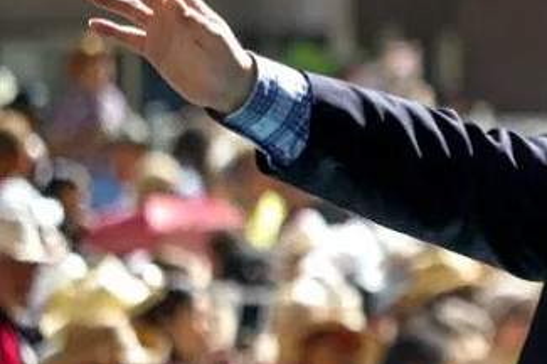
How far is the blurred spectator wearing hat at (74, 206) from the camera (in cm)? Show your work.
Opposite edges: (52, 160), (88, 230)
True size ≈ 31.7 cm
Size in pixels = √((88 − 52)² + (230 − 160)²) = 79 px
Focal length ≈ 5740 px
Distance = focal length × true size / size in pixels = 5740 × 31.7 / 79 = 2303.3 cm
